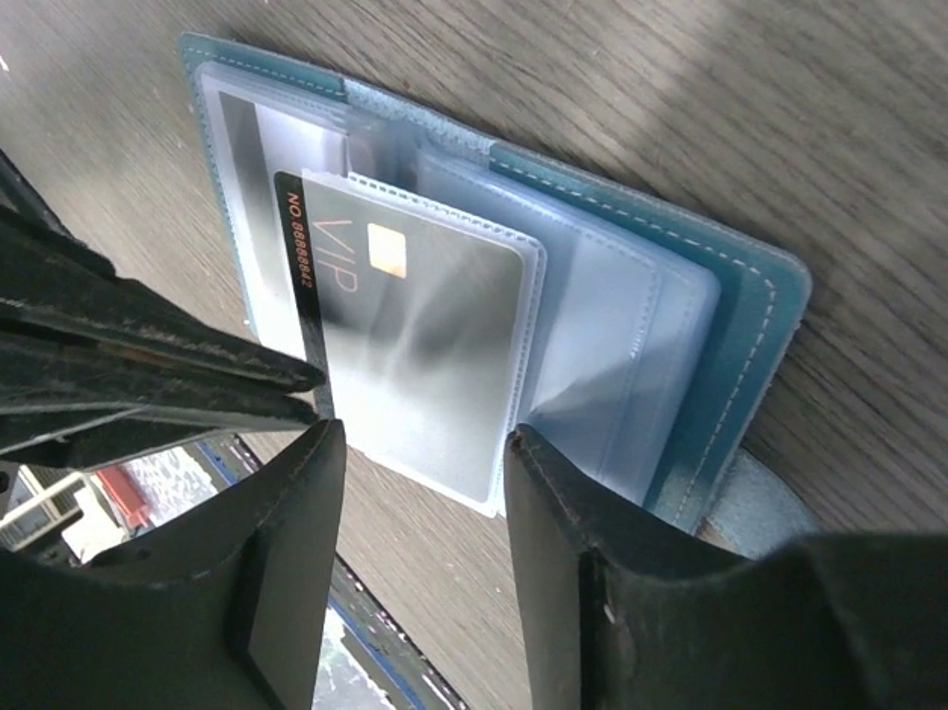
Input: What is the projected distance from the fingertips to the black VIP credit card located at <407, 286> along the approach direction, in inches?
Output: Approximately 0.6 inches.
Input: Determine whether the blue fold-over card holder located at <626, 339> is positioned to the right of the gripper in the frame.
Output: yes
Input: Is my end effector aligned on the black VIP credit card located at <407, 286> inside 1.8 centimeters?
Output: no
